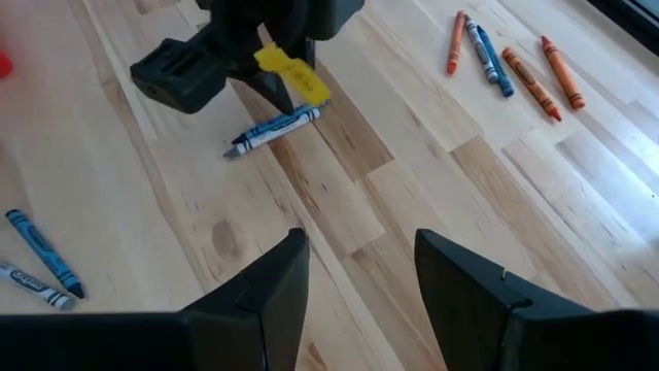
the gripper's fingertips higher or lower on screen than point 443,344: Higher
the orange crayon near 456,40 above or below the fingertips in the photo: Above
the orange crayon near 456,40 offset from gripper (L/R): Right: 4.4 inches
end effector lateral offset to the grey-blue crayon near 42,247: Left: 8.7 inches
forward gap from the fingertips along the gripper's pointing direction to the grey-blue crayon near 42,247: 4.3 inches
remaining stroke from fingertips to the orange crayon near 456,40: 10.9 inches
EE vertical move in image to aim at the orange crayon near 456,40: Up
